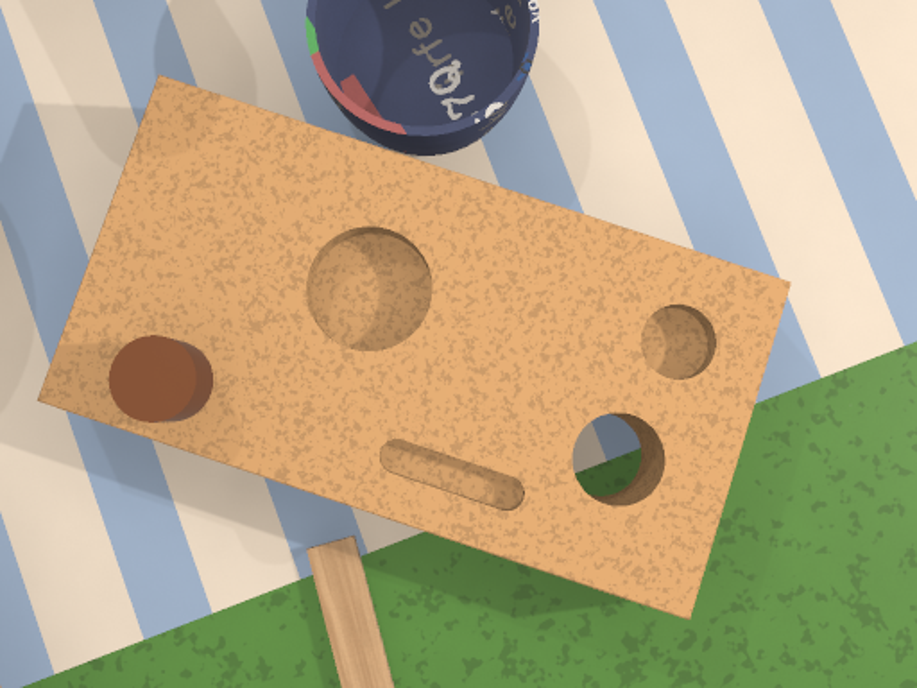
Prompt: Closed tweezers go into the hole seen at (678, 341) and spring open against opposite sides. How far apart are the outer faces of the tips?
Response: 23mm

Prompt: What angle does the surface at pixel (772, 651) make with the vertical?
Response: 90 deg

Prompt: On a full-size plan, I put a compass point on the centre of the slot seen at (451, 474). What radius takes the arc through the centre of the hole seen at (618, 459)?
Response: 50mm

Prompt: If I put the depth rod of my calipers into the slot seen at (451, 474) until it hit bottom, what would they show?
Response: 5mm

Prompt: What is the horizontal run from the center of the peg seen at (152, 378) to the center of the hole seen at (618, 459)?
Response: 135mm

